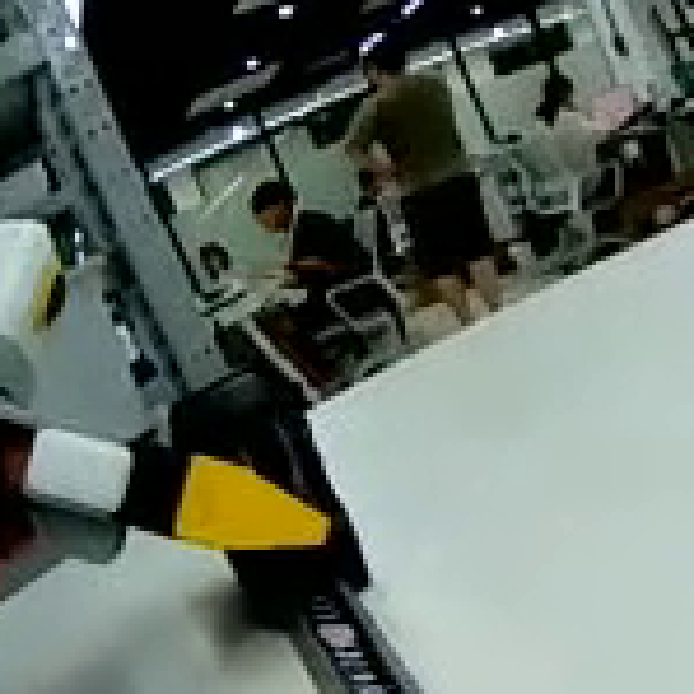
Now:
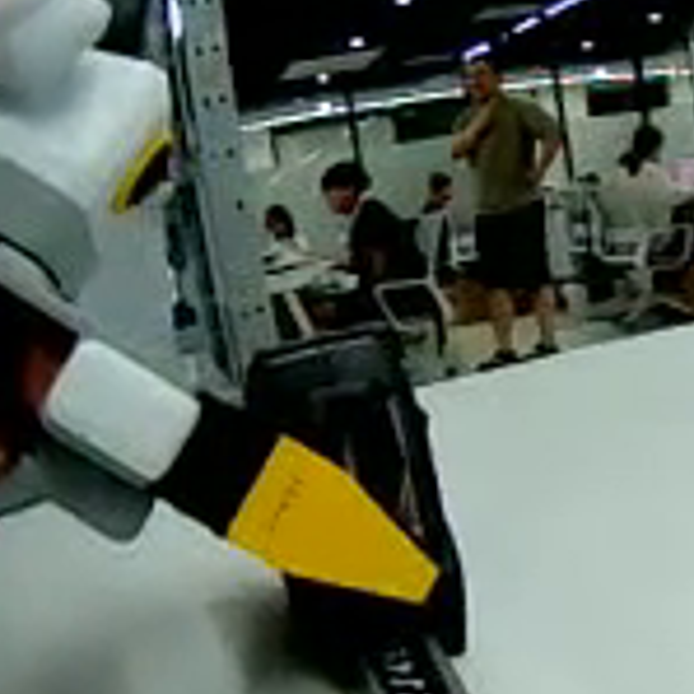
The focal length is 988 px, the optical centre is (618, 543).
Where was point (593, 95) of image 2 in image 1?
[496, 56]
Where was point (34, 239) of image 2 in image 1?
out of view
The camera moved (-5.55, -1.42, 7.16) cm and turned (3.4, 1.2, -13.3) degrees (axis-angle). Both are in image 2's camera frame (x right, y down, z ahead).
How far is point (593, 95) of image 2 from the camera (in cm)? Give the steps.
In image 1: (496, 56)
Lens distortion: too large to triangulate
Depth ≈ 535.7 cm
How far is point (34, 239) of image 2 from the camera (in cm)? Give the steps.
In image 1: out of view, so can't triangulate
Depth ≈ 21.3 cm
